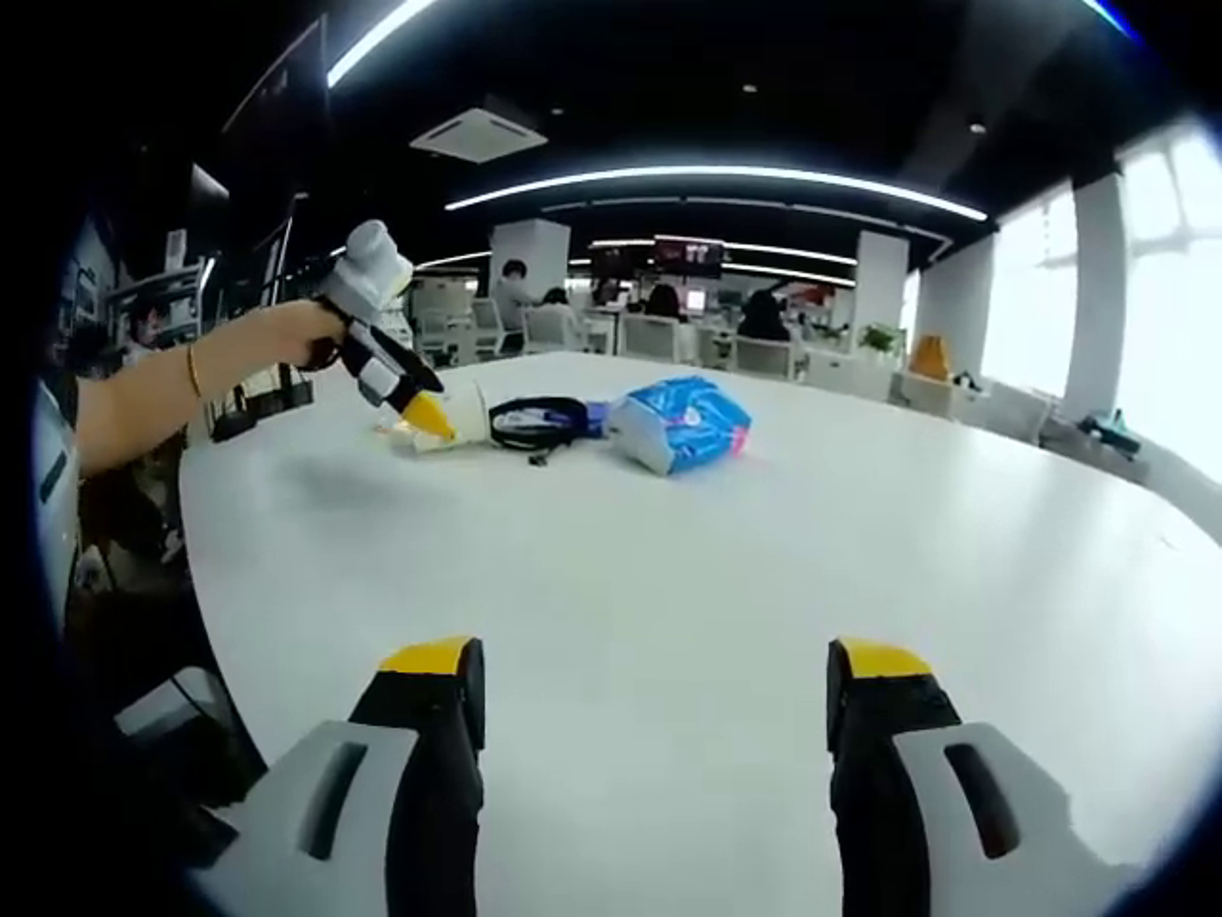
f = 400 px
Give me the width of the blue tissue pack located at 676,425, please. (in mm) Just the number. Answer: 99
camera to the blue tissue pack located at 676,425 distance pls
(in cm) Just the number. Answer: 40.2
